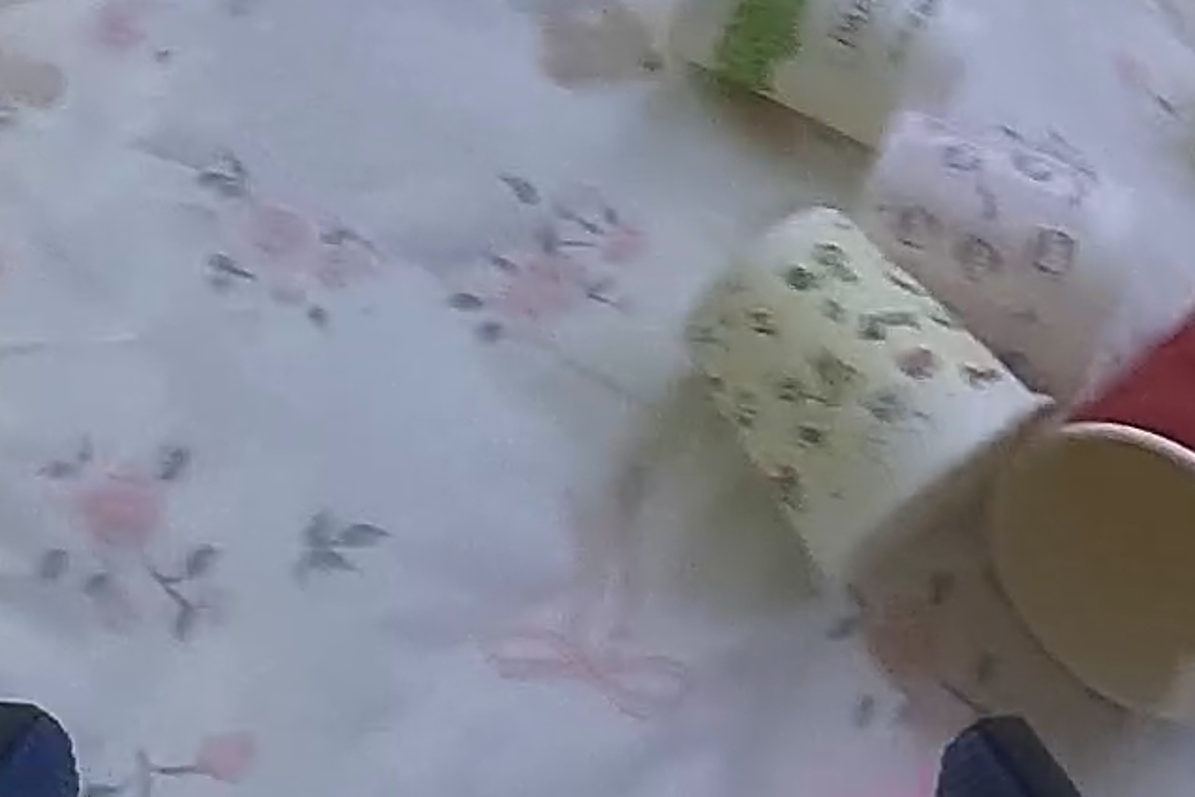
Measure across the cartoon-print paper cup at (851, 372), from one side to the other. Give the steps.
Real size ≈ 5.7 cm
Opposite edges: (757, 469), (929, 293)
Size in pixels = √((929 - 757)² + (469 - 293)²) = 246 px
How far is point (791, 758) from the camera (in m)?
0.260
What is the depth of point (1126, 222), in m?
0.263
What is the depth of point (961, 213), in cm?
27.4
